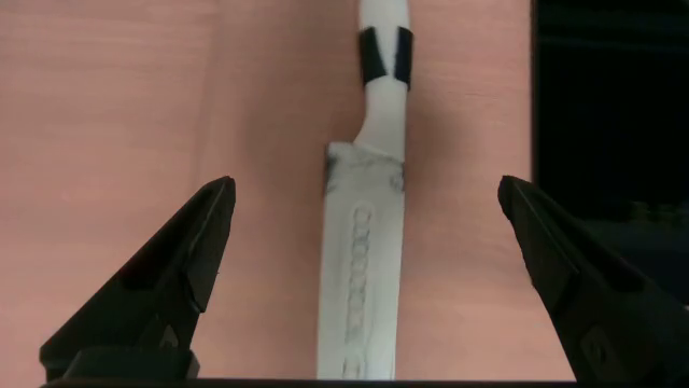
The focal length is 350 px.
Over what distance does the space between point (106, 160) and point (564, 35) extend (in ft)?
1.054

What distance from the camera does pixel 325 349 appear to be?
19.8 cm

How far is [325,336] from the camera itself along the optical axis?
0.199 metres

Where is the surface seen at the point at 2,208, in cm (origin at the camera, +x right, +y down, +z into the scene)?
(-22.0, 1.0, 22.3)

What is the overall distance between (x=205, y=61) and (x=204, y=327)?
0.174 meters

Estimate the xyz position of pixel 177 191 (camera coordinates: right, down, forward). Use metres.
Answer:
(-0.107, -0.001, 0.224)

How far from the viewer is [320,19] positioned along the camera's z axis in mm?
245

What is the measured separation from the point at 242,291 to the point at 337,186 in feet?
0.282

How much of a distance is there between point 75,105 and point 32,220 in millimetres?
80

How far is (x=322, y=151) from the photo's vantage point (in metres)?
0.228

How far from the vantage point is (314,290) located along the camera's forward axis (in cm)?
21.2

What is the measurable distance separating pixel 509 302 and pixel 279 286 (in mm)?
140

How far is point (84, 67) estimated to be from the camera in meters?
0.240

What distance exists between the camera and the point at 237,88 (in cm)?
23.6

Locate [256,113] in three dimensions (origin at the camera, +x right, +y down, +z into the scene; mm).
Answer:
(-58, -53, 233)

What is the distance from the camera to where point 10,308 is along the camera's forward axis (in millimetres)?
213

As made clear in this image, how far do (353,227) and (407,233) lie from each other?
3.6 centimetres

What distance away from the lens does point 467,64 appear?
0.777ft
